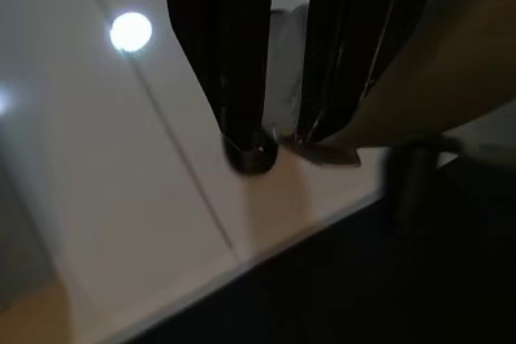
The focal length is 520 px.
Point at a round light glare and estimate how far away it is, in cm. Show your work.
Location: (129, 33)
Edge pixels: (109, 33), (152, 33)
Size in the image = 152 - 109 = 43 px
True size ≈ 5.5 cm
Depth = focal length · true size / size in the image = 520 · 5.5 / 43 = 66.5 cm
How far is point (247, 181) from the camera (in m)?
0.684
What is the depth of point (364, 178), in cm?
68.7
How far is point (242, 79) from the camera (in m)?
0.085
